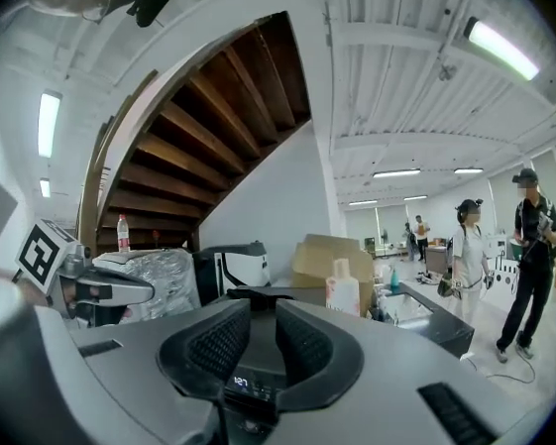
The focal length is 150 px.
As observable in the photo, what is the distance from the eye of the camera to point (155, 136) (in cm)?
80.1

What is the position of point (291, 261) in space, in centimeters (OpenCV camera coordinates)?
(15.9, 43.9, 166.7)

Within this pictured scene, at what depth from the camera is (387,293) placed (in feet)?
3.116

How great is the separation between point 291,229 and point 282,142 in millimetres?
1030

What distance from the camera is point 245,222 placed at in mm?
1783

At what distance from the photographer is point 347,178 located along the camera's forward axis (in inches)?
147.69

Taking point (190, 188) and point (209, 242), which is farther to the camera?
point (209, 242)

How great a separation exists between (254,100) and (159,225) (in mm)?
1599

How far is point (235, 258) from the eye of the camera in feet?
4.009

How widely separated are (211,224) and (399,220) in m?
5.225

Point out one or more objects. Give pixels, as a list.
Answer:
- lit display (240,382)

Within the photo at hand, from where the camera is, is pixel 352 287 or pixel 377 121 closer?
pixel 352 287

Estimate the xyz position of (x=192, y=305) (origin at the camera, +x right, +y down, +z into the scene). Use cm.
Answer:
(-53.5, 53.0, 79.1)

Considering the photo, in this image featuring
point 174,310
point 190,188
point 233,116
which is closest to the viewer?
point 174,310

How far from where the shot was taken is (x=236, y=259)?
122.4 centimetres

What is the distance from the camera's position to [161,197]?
1265 millimetres

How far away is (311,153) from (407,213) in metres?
4.482

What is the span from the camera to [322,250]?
109.5 cm
